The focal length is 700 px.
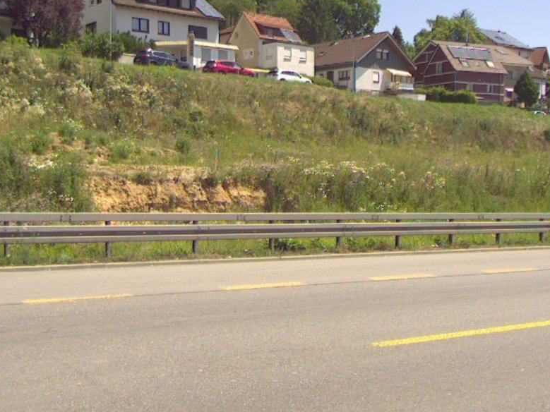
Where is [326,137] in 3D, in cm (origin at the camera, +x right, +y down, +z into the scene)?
(321, -428, 4554)

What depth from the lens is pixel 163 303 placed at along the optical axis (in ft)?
27.7

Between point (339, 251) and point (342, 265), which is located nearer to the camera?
point (342, 265)

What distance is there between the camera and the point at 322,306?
28.2 ft

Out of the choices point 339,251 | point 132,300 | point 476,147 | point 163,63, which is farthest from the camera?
point 476,147

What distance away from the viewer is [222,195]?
70.3ft

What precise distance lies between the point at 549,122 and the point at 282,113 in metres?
41.9

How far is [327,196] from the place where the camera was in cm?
2242

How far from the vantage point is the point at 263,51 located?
75.7 m

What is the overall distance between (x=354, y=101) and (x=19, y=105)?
1127 inches

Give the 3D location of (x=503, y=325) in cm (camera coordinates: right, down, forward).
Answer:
(241, 122, 780)

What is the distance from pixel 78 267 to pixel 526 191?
2238 cm

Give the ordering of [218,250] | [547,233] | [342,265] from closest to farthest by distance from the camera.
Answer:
[342,265] → [218,250] → [547,233]

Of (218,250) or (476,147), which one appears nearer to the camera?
(218,250)

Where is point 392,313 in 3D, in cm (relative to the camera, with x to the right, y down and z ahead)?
(134, 121, 840)

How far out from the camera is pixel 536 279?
40.1 feet

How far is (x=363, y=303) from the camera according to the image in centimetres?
899

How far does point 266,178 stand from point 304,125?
2347cm

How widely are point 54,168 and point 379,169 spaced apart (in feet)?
40.1

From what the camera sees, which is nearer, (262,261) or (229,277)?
(229,277)

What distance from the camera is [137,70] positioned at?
1524 inches

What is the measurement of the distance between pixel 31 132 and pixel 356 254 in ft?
49.4

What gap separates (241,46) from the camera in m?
77.3
